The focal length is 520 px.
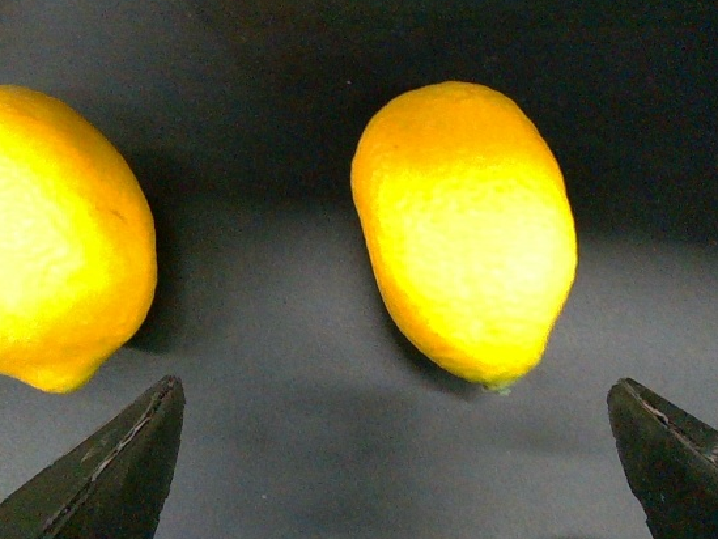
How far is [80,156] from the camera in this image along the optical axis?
0.437 feet

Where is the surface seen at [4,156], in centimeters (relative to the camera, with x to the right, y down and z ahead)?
(-8.5, -2.7, 12.2)

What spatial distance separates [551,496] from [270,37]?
183mm

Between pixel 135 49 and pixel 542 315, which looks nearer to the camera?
pixel 542 315

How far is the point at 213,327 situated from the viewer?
0.17m

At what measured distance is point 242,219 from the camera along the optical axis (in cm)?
17.9

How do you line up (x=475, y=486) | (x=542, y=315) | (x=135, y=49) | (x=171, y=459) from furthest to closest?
(x=135, y=49) > (x=475, y=486) > (x=542, y=315) > (x=171, y=459)

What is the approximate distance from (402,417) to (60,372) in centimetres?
9.9

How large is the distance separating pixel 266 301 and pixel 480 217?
0.08 metres

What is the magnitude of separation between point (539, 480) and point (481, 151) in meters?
0.10

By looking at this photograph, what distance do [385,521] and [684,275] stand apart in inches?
4.87

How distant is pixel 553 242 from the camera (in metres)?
0.12

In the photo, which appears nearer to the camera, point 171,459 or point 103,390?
point 171,459

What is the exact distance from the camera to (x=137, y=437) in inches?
3.17

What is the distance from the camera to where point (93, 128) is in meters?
0.15

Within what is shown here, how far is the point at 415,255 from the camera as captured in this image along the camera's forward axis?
0.415 ft

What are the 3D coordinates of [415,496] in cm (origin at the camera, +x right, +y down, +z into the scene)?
(1.7, 7.0, 16.0)

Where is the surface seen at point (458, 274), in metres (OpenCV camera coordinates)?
(0.023, 0.001, 0.123)

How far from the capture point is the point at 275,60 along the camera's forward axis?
0.19 meters

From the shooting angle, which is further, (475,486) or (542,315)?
(475,486)

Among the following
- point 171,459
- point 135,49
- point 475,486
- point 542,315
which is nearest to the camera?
point 171,459

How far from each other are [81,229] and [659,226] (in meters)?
0.17

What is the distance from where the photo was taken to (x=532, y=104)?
183mm
